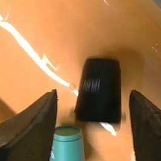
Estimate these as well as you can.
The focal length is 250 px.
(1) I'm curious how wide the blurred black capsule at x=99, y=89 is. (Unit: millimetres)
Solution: 29 millimetres, roughly.
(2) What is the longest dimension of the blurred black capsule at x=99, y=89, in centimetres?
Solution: It comes to about 4.5 centimetres.
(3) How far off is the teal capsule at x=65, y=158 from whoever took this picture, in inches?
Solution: Somewhere near 7.3 inches.
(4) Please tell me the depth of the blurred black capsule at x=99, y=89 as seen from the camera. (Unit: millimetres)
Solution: 168 millimetres, roughly.
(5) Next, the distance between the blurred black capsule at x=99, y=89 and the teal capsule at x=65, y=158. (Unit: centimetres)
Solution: About 6.1 centimetres.
